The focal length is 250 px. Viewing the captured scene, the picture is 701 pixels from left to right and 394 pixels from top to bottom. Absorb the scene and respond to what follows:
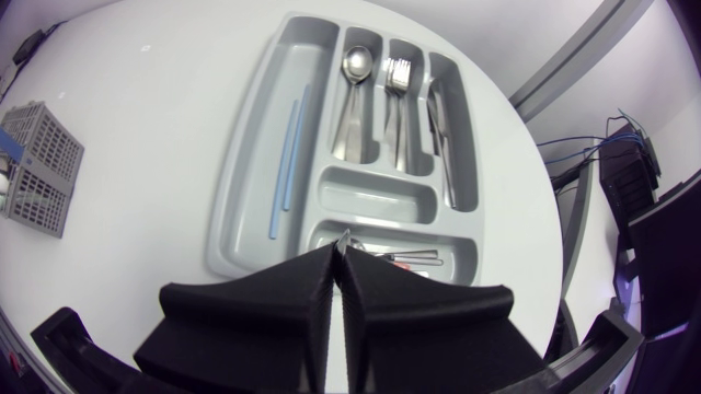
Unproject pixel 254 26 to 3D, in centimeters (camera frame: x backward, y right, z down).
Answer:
(-35.9, -15.2, -28.0)

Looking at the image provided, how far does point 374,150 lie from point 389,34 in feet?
0.673

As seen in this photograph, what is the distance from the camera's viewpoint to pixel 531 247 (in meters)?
0.314

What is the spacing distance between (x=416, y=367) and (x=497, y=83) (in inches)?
34.85

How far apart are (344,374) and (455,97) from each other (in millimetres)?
394

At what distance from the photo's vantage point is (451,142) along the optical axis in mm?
326

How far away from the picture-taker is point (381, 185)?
266 mm

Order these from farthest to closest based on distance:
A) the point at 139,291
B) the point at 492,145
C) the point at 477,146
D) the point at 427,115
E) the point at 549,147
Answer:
1. the point at 549,147
2. the point at 492,145
3. the point at 427,115
4. the point at 477,146
5. the point at 139,291

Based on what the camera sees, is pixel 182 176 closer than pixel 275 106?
Yes

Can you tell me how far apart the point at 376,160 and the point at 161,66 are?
1.214ft

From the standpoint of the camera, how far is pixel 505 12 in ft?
1.377

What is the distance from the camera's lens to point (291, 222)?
254 mm

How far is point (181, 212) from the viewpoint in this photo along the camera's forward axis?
0.233 metres

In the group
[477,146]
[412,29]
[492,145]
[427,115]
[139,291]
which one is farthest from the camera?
[412,29]

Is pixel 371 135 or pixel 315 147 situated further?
pixel 371 135

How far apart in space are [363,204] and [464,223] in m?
0.120

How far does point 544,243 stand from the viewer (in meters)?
0.324

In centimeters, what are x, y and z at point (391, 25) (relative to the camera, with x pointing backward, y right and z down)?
(-43.9, 10.7, -33.3)

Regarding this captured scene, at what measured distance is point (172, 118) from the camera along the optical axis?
0.268 metres

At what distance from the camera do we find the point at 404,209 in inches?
10.92

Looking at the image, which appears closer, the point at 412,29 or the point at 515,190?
the point at 515,190

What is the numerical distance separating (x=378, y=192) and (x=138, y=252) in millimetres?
286

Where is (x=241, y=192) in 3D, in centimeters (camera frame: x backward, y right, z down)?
(-24.8, -10.4, 0.8)
